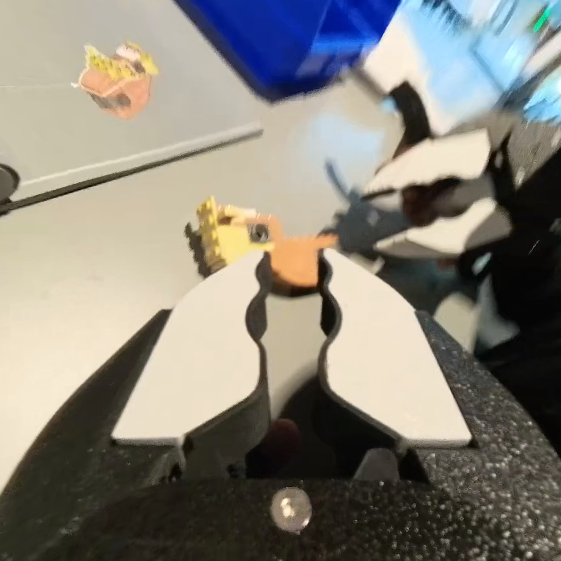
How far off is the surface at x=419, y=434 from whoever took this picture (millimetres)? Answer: 62 mm
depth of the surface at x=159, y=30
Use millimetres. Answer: 246 mm
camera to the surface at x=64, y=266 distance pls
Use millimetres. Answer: 141 mm
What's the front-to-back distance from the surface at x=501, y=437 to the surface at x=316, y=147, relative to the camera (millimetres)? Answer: 247 mm
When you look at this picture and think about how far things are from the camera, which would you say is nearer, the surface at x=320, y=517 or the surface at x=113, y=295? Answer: The surface at x=320, y=517
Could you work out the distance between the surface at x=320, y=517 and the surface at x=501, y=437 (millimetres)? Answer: 38 mm
